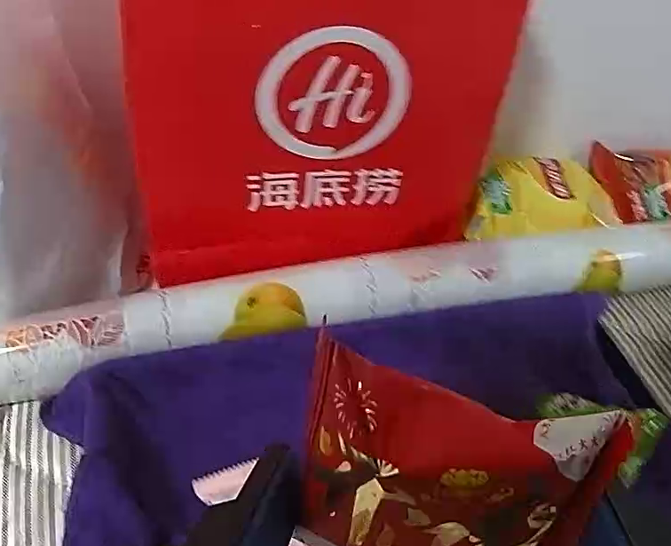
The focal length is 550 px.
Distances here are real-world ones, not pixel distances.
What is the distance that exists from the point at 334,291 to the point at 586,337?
0.172 meters

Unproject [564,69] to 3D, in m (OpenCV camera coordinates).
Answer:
(0.201, -0.191, 0.444)

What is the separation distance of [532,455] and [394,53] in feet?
0.812

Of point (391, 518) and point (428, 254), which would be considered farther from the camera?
point (428, 254)

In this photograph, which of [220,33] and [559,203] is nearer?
[220,33]

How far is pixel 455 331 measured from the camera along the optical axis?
34.0 cm

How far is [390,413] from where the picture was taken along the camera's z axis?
0.293 ft

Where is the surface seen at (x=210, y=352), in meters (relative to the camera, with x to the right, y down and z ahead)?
(-0.072, 0.044, 0.304)

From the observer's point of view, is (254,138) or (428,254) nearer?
(254,138)

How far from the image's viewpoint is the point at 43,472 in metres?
0.272

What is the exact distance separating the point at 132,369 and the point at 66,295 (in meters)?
0.072

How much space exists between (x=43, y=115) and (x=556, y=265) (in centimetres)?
34.1

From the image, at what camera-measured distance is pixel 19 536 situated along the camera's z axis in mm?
240

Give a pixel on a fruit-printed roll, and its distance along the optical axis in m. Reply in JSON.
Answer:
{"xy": [301, 303], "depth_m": 0.313}

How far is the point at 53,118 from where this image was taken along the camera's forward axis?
0.271 m

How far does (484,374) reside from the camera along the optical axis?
0.337m

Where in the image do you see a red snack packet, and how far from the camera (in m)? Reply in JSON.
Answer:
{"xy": [443, 471], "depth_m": 0.083}

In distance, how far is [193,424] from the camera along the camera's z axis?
0.296 metres

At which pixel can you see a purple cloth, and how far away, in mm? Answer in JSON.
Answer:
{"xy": [159, 409], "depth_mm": 294}

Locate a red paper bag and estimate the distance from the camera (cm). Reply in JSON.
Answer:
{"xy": [319, 72], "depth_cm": 27.8}

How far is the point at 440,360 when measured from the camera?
0.337 metres
